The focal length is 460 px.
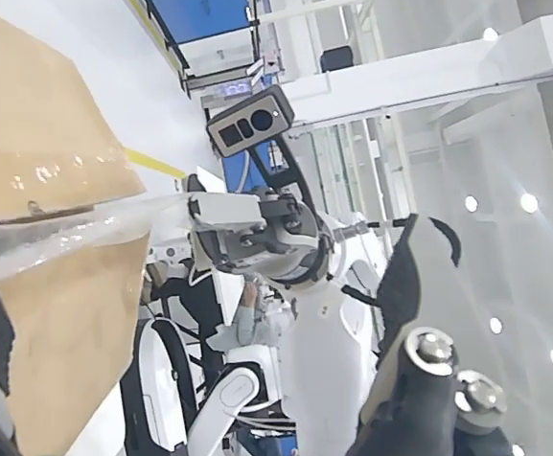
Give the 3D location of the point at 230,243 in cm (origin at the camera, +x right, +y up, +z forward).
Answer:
(-2.9, -1.0, 30.1)

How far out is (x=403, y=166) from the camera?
7.13 m

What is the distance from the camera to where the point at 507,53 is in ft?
16.36

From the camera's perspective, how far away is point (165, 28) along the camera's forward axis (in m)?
4.48

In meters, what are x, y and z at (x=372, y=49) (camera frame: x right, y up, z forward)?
(1.317, 2.479, 6.553)

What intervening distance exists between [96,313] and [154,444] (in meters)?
1.74

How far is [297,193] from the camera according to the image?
38.3cm

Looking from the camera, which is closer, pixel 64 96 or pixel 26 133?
pixel 26 133

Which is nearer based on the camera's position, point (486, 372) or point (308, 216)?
point (486, 372)

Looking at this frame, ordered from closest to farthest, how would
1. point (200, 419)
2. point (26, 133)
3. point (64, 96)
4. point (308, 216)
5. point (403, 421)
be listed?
point (403, 421)
point (26, 133)
point (64, 96)
point (308, 216)
point (200, 419)

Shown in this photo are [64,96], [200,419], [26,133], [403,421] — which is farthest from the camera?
[200,419]

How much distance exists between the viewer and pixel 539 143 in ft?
18.42

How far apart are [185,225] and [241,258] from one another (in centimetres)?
6.1

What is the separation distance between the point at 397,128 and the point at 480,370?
7.29m

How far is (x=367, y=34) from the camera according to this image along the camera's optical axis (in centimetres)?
650.1

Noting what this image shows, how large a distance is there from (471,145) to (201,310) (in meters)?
5.09

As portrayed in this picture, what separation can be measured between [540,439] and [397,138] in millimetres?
4158

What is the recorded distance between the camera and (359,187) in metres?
7.33

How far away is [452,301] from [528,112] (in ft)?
20.79

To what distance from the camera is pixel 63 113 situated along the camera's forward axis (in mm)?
263

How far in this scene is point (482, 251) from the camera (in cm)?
664.1

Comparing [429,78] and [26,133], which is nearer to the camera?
[26,133]

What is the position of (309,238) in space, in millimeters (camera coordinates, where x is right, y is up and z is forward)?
(22, -7, 331)
